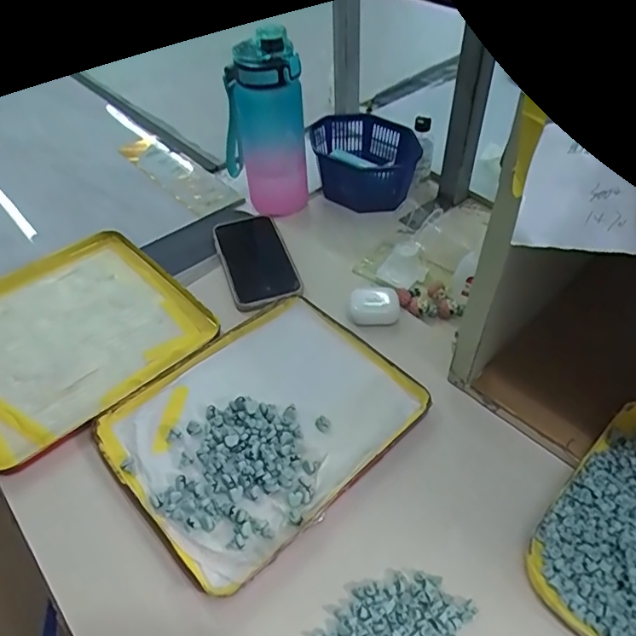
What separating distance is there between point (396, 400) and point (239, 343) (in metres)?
0.168

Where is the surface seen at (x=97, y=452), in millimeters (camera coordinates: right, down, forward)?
(-194, 118, 463)

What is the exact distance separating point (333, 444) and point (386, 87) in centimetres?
74.9

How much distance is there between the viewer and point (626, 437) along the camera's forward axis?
1.436ft

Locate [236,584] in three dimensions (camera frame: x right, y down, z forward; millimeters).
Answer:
(-58, 189, 373)

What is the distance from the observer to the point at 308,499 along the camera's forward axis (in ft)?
1.381

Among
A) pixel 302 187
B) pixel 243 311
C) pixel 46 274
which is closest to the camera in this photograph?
pixel 243 311

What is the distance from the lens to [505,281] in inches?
15.73

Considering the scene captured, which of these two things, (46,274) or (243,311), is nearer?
(243,311)

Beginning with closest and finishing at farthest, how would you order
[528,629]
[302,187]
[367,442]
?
1. [528,629]
2. [367,442]
3. [302,187]

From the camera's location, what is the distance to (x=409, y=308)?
57.2 cm

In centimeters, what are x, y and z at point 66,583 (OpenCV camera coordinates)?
(-18.7, 19.8, 39.1)

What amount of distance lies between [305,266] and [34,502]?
37.3 centimetres

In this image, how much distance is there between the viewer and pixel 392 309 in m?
0.558

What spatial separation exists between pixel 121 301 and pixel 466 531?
42.1cm

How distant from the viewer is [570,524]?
388mm

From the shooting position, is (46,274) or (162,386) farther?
(46,274)

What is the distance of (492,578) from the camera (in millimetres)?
376

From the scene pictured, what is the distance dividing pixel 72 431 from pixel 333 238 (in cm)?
39.6

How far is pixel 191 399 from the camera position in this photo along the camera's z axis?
1.613 ft

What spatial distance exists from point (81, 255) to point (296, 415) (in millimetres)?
378

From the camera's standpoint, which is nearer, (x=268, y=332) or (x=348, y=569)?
(x=348, y=569)

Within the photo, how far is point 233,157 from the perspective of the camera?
28.78 inches
